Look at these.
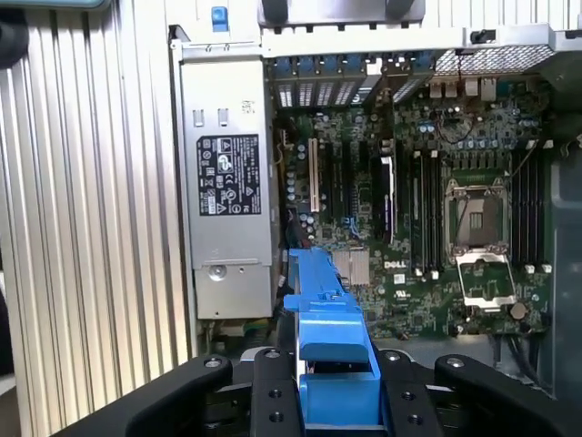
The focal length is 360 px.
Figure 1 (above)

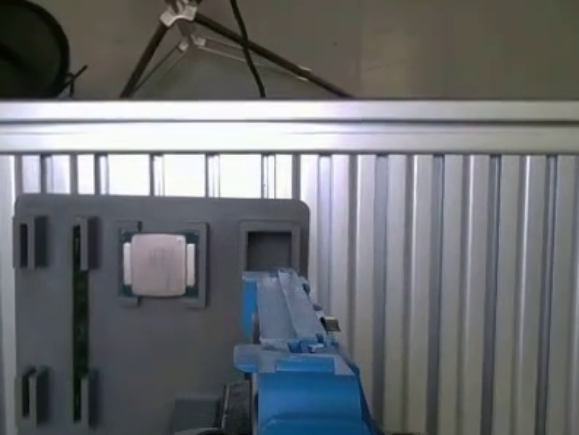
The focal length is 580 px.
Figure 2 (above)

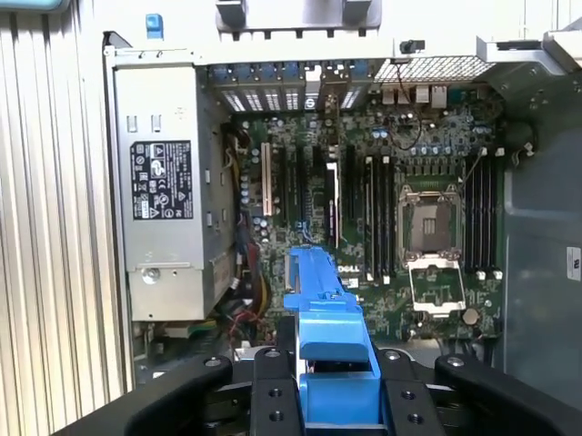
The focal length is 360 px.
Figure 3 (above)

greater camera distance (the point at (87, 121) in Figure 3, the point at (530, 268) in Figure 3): point at (87, 121) in Figure 3
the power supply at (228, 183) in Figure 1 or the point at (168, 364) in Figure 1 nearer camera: power supply at (228, 183) in Figure 1
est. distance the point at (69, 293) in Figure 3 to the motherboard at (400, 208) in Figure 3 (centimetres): 45.4
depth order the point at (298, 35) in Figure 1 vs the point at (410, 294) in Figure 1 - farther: point at (410, 294) in Figure 1
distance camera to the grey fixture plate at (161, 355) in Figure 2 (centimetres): 40.0
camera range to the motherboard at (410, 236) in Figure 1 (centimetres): 44.2
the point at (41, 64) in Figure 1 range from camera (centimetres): 46.2
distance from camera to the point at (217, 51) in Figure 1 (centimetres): 28.4
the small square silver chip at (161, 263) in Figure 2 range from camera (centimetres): 38.9
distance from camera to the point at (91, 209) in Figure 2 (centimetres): 39.6
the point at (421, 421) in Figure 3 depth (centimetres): 8.2
